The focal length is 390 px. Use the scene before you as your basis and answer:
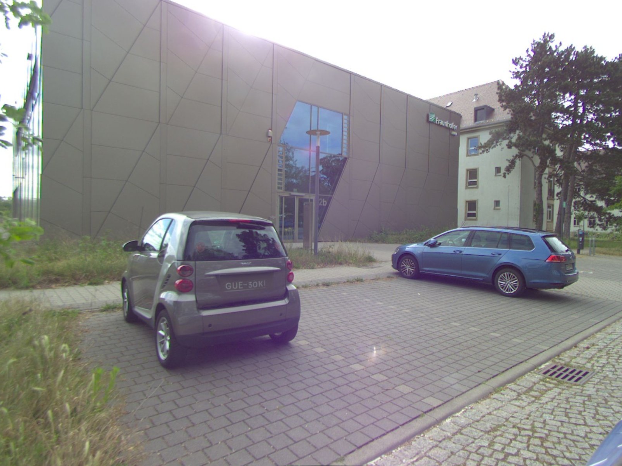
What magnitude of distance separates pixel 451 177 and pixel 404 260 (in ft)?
71.4

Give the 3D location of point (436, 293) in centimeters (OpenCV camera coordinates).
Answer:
(271, 126, 825)

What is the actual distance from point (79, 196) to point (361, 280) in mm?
11222

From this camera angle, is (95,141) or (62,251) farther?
(95,141)

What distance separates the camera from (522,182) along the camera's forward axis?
125 feet

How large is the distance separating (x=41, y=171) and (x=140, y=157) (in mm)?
3344

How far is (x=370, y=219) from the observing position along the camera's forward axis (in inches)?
955

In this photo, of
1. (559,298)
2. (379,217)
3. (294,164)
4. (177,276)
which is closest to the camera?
(177,276)

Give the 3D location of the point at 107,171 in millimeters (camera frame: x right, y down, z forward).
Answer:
(-7773, -2293, 15046)

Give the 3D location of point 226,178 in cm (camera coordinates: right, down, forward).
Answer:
(-392, -242, 1808)

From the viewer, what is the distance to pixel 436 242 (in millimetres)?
9801

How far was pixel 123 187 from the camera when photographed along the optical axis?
1538 centimetres

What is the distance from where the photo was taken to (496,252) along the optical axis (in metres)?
8.59

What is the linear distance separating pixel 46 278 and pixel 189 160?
10125 mm

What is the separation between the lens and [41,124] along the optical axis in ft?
45.1

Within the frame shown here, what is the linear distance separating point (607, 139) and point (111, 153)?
41.7 m

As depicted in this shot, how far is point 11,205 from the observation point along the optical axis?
112 ft

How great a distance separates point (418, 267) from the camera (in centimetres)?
1007

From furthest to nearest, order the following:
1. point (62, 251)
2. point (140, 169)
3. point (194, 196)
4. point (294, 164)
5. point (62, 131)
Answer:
point (294, 164), point (194, 196), point (140, 169), point (62, 131), point (62, 251)

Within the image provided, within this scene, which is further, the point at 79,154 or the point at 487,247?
the point at 79,154

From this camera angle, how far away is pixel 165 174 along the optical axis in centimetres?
1638

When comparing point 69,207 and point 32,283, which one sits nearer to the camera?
point 32,283

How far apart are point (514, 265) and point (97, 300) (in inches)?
330
